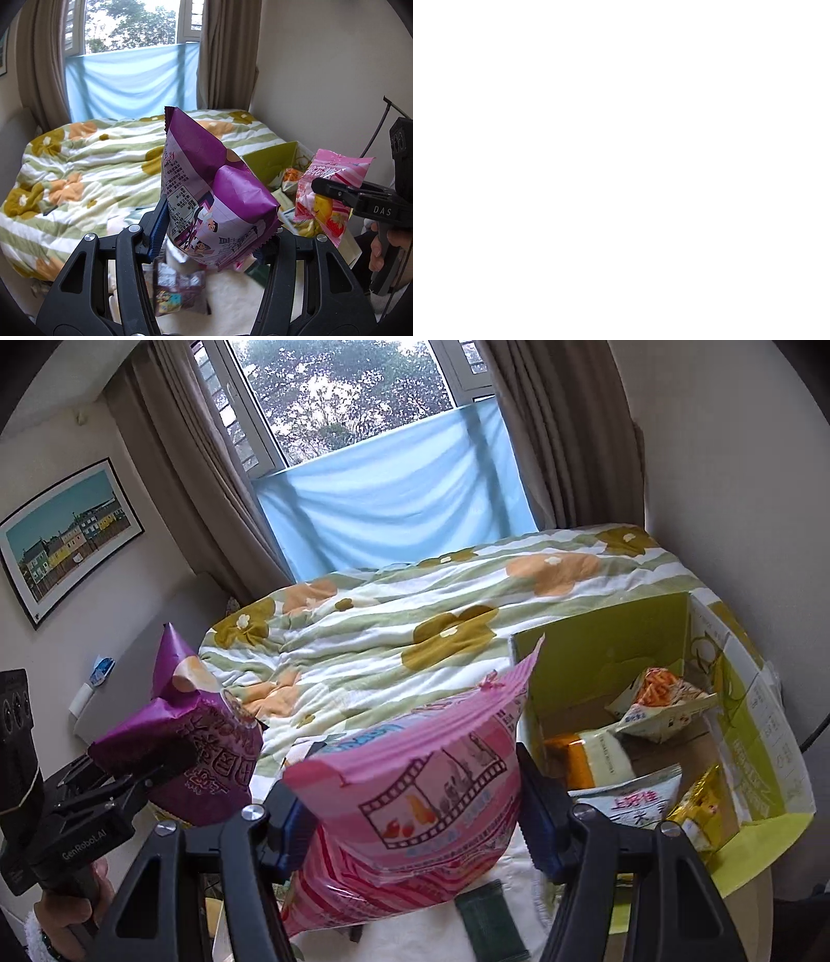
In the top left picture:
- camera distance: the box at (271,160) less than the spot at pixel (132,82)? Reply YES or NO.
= YES
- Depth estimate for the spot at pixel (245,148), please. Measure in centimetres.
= 98.9
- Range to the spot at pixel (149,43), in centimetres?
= 101.2
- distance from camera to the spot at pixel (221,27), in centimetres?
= 91.4
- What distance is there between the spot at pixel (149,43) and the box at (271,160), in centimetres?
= 129.8
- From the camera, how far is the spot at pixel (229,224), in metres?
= 0.073
